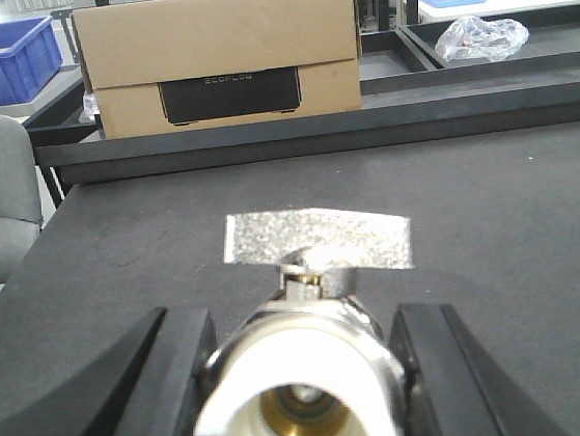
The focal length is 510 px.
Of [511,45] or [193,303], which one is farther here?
[511,45]

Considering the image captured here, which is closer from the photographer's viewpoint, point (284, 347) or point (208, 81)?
point (284, 347)

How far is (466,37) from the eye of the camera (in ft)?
4.996

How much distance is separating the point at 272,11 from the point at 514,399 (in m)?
0.829

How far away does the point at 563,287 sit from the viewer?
1.935 ft

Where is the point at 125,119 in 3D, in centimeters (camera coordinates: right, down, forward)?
(-28.8, -17.2, 89.2)

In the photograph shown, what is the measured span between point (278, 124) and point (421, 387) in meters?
0.836

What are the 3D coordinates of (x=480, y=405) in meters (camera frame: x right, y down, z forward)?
(0.029, 0.028, 0.079)

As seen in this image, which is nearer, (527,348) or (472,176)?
(527,348)

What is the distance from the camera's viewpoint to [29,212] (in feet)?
3.844

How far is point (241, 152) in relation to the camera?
0.933 meters

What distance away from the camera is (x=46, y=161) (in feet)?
3.027

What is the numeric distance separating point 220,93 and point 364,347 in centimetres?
83.1

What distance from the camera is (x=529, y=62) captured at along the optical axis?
1.185 meters

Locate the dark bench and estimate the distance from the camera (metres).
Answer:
[514,205], 0.743 metres

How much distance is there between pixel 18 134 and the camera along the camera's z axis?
111.2cm

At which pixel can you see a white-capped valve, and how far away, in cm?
(298, 407), 10.5 cm

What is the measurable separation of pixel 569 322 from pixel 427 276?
0.511ft

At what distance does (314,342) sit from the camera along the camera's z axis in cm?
9.3
